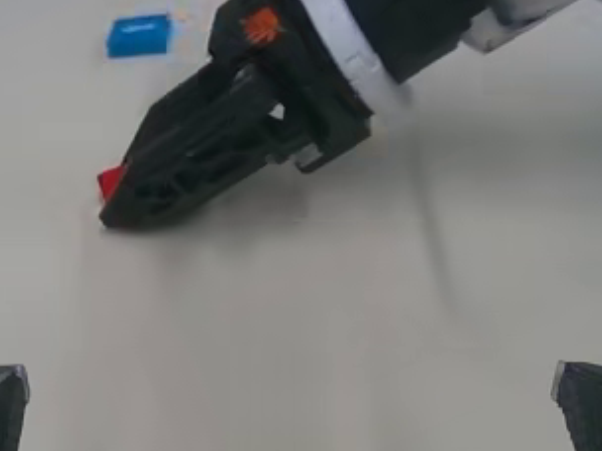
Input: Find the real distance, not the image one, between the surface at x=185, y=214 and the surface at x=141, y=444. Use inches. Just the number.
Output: 4.3
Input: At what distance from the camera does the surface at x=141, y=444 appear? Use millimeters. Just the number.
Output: 216
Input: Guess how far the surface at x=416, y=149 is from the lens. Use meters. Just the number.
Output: 0.321
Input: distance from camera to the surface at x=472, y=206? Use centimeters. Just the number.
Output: 28.8
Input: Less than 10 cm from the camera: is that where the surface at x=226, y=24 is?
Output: no
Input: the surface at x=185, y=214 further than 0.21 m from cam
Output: yes
